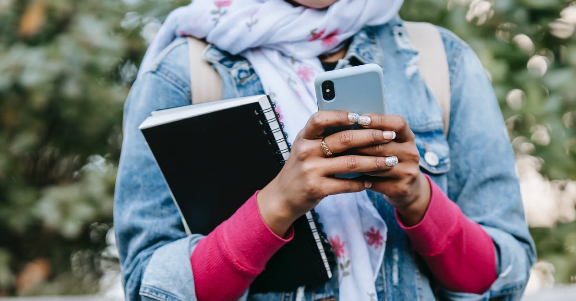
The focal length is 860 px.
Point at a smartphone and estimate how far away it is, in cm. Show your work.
Pixel: (351, 94)
Edge pixels: (336, 175), (363, 65)
Apparent size = √((363 − 336)² + (175 − 65)²) = 113 px
Actual size ≈ 13.6 cm
Depth = focal length × actual size / apparent size = 860 × 13.6 / 113 = 103.5 cm
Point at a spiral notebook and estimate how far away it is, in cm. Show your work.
Pixel: (231, 175)
Edge pixels: (177, 108), (319, 283)
Apparent size = √((319 − 177)² + (283 − 108)²) = 225 px
Actual size ≈ 28.8 cm
Depth = focal length × actual size / apparent size = 860 × 28.8 / 225 = 110.1 cm
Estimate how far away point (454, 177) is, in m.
1.209
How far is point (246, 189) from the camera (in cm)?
111.5
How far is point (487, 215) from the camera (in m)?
1.186
